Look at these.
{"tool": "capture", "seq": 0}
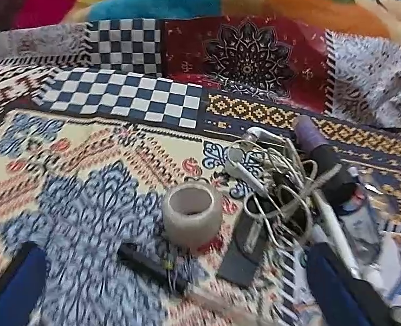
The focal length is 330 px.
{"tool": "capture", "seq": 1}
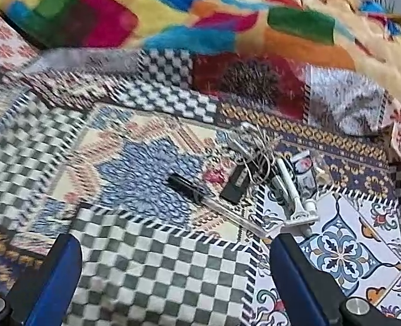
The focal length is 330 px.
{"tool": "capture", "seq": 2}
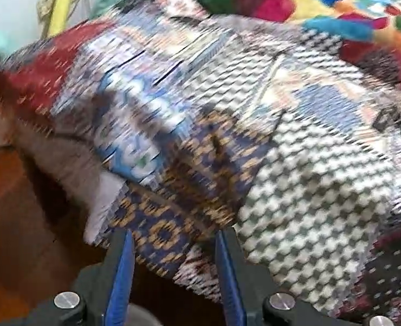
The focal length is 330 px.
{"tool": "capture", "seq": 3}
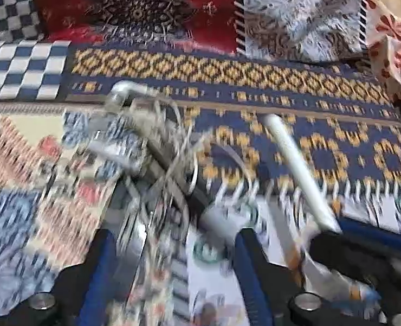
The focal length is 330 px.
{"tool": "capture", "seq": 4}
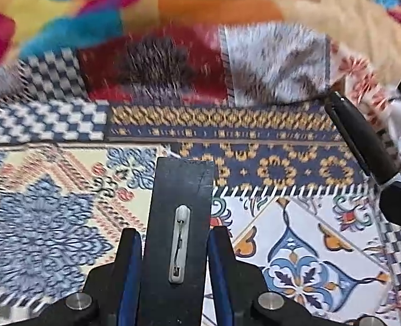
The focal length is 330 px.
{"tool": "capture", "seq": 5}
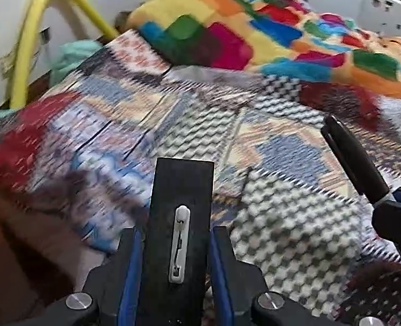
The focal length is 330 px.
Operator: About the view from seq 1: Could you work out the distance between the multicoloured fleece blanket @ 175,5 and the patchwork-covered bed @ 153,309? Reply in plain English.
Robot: Straight-line distance, the multicoloured fleece blanket @ 175,5 to the patchwork-covered bed @ 153,309: 62.2 cm.
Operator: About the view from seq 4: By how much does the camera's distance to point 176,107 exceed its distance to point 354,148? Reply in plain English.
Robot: Point 176,107 sits deeper in the scene than point 354,148, by 24.3 cm.
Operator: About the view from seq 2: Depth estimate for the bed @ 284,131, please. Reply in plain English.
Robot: Seen from the camera, the bed @ 284,131 lies at a depth of 46.0 cm.
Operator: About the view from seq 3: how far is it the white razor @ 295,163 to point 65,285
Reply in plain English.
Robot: Measured in 3D, the distance from the white razor @ 295,163 to point 65,285 is 12.7 cm.
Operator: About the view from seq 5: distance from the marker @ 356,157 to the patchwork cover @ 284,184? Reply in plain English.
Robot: The direct distance between the marker @ 356,157 and the patchwork cover @ 284,184 works out to 36.1 cm.
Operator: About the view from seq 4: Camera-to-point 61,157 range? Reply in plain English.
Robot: Relative to the camera, point 61,157 sits at a depth of 32.6 cm.
